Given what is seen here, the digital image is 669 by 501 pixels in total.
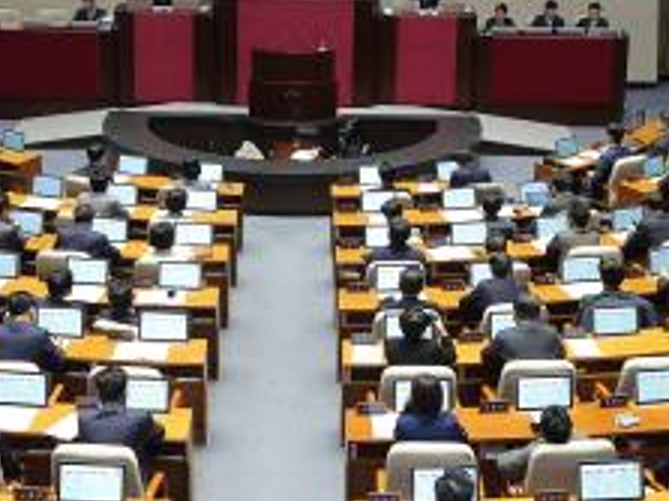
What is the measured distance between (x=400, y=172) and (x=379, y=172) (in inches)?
55.1

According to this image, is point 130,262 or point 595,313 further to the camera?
point 130,262

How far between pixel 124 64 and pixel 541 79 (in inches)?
219

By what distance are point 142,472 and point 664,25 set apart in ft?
52.8

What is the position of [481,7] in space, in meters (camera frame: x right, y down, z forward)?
(2.15, -3.57, 22.03)

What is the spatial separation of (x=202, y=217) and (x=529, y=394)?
5.29m

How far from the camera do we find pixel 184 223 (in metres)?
13.0

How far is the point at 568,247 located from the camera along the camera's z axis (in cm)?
1239

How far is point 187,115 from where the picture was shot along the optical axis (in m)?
18.9

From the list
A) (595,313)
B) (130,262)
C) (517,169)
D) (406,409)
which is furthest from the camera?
(517,169)

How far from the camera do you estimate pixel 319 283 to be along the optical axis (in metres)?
14.0

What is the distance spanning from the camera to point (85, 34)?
19.8 metres

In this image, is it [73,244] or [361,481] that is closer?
[361,481]

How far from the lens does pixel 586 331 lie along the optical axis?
419 inches

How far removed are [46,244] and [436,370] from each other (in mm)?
4649

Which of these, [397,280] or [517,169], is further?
[517,169]

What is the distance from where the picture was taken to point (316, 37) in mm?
19753

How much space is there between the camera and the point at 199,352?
33.2 ft

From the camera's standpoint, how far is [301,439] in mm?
10613

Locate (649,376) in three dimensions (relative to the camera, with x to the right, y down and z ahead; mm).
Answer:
(1903, 758, 9215)

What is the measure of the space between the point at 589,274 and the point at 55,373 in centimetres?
444

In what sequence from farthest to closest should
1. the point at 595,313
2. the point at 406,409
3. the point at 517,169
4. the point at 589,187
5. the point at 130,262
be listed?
the point at 517,169, the point at 589,187, the point at 130,262, the point at 595,313, the point at 406,409

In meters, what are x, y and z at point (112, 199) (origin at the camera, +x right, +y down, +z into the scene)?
(-2.07, -0.48, 14.00)
